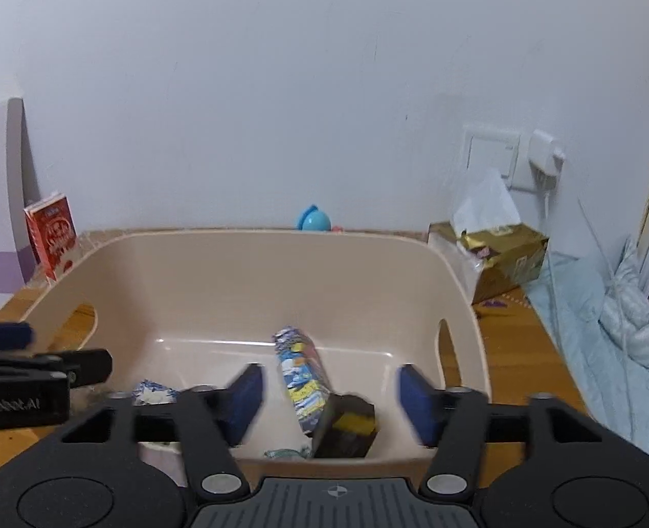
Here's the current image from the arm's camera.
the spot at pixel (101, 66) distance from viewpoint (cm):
48
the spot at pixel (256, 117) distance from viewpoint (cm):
52
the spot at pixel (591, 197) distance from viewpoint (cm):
52
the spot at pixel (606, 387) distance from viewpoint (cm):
36
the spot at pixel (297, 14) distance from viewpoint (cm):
44
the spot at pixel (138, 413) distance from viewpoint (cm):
8
